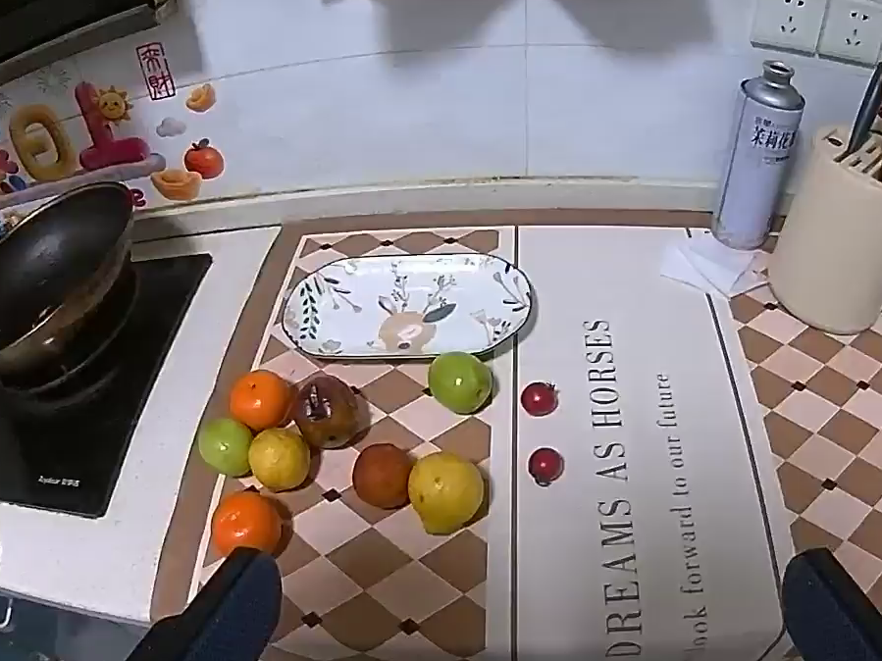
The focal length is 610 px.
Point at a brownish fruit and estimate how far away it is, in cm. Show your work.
Position in the image: (385, 467)
Opposite edges: (378, 507), (385, 443)
Apparent size = √((385 − 378)² + (507 − 443)²) = 64 px
Physical size ≈ 5.5 cm
Depth = focal length × physical size / apparent size = 610 × 5.5 / 64 = 52.4 cm
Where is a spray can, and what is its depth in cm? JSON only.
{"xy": [766, 130], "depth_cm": 61.0}
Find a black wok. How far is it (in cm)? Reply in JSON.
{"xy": [30, 294], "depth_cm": 61.2}
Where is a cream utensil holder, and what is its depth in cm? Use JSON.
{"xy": [848, 232], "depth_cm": 55.6}
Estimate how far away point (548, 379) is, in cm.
61.1
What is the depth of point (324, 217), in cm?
78.6
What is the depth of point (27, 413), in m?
0.572
